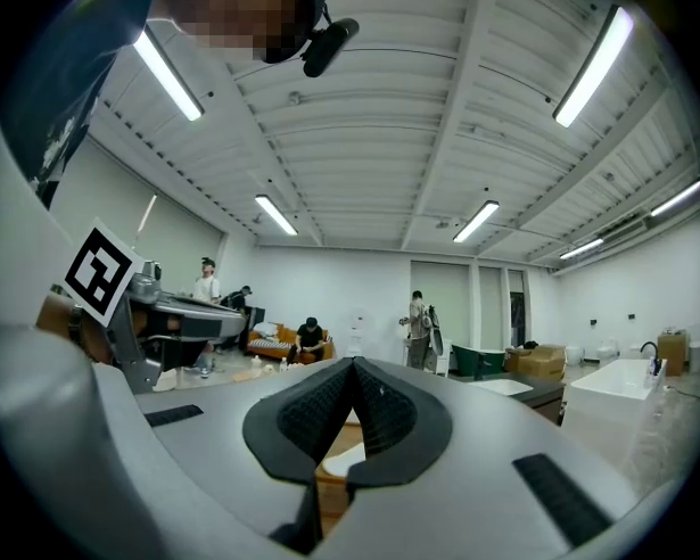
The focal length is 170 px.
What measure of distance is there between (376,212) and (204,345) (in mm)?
2913

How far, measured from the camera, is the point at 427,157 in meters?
1.541

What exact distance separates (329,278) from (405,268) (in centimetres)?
172.4

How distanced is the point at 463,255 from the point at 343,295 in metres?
2.850

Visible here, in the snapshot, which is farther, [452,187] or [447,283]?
[447,283]

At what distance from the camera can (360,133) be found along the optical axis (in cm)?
138.9

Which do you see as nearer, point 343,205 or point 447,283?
point 343,205

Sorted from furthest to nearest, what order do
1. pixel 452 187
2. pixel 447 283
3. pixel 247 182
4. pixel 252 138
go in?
pixel 447 283 > pixel 247 182 > pixel 452 187 > pixel 252 138

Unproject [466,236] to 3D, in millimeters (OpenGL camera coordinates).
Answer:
(1853, 693, -2383)

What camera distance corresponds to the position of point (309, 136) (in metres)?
1.445

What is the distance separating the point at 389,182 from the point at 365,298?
7.721ft

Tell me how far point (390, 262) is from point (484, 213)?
2.208 meters

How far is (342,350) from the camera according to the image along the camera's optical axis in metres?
3.503

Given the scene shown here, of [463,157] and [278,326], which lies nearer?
[463,157]

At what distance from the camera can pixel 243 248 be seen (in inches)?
148.82

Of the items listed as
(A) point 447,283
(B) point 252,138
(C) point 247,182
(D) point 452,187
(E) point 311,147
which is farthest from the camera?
(A) point 447,283

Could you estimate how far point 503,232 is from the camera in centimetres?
246.6

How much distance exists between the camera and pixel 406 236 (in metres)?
3.039

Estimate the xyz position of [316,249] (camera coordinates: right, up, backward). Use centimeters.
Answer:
(-79.0, 72.0, -403.6)

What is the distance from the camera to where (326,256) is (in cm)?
397.7

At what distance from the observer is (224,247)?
321.7 cm

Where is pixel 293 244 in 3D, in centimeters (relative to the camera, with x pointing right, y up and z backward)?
(-137.5, 86.1, -399.3)

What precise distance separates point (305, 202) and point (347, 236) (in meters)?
1.339
